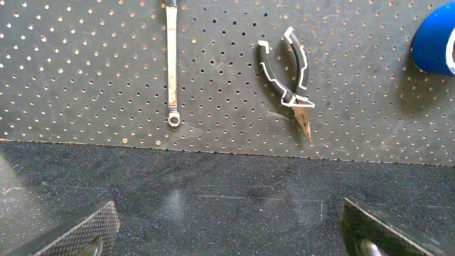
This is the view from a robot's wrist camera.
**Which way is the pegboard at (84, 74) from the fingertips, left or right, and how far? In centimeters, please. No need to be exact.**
20cm to the left.

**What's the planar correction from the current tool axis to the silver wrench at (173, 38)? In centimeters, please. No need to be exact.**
7cm to the left; 5cm up.

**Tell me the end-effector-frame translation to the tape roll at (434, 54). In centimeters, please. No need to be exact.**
26cm to the right; 3cm up; 24cm forward.

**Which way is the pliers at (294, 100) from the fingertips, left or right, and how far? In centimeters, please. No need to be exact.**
10cm to the right.

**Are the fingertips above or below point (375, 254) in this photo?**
Above.

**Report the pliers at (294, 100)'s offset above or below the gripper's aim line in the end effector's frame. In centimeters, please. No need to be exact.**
4cm down.

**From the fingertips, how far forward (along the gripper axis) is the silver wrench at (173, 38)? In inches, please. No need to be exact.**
10in.

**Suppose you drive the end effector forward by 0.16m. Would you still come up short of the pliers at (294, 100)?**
Yes.

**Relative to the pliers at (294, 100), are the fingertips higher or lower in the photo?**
Lower.

